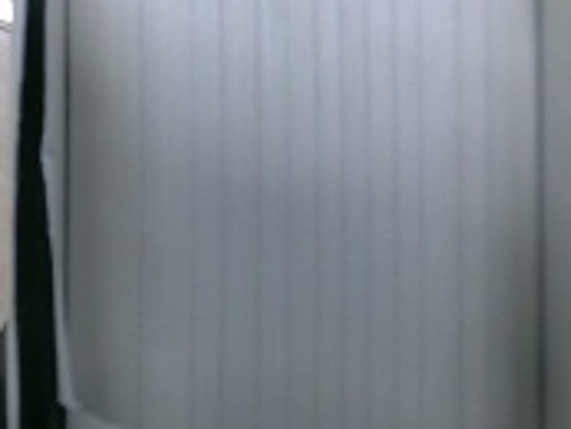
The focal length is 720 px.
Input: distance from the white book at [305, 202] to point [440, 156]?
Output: Approximately 0.013 m
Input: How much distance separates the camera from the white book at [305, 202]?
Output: Approximately 0.065 m
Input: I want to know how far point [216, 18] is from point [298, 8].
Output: Approximately 0.007 m
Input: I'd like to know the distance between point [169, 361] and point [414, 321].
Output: Approximately 0.022 m
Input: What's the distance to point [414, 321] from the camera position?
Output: Approximately 0.066 m
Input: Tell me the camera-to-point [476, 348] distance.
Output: Approximately 0.066 m
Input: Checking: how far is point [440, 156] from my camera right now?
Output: Approximately 0.067 m
